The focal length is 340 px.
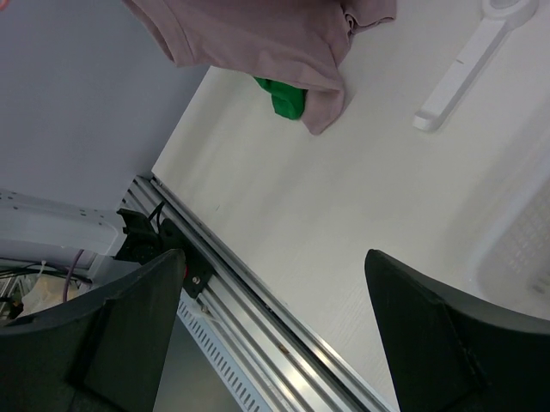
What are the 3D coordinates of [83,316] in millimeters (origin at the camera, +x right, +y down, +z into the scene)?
(-43, 24, 73)

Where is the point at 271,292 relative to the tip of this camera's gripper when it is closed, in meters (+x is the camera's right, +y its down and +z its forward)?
(-0.008, 0.111, 0.381)

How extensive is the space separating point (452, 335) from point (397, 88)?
483 mm

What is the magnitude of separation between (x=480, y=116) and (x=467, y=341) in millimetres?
428

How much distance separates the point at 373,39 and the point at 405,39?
54 mm

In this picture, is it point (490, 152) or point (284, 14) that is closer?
point (490, 152)

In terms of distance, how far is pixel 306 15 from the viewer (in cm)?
54.6

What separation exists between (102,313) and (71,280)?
2.972 ft

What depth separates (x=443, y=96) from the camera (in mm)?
427

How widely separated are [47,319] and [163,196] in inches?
29.29

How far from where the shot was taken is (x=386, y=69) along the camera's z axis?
51.1 cm

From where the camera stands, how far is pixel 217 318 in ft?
1.890

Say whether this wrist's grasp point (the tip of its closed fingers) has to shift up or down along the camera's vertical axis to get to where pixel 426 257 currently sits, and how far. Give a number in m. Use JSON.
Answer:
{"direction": "down", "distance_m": 0.039}

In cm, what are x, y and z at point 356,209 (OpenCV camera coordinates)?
(11.0, -0.1, 47.8)

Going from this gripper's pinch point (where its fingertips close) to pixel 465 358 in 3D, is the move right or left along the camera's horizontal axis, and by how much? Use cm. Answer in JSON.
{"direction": "right", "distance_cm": 4.1}

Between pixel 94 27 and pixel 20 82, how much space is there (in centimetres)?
17.6

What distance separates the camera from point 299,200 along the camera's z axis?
1.778ft

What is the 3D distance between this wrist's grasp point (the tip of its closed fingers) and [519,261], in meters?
0.327

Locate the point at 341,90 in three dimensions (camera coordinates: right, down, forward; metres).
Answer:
(0.100, -0.189, 0.531)

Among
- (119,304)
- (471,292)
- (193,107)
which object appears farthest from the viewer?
(193,107)

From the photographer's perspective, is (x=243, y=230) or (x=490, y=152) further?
(x=243, y=230)

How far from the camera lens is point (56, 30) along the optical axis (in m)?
0.624

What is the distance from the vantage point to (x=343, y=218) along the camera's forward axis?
0.487 meters

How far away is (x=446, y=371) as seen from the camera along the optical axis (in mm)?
77

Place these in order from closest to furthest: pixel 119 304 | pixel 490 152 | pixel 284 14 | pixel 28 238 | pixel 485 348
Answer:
pixel 485 348, pixel 119 304, pixel 490 152, pixel 28 238, pixel 284 14

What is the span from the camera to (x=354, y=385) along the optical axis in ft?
1.370
